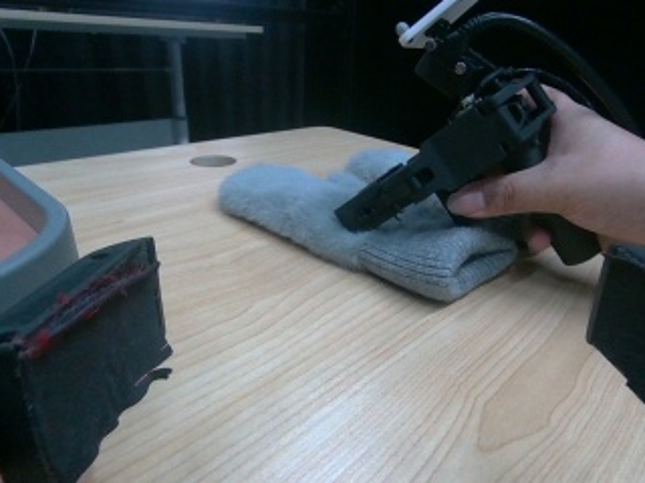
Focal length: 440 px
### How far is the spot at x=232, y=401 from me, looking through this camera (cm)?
17.5

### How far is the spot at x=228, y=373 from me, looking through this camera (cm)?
19.0

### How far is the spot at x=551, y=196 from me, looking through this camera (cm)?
22.6

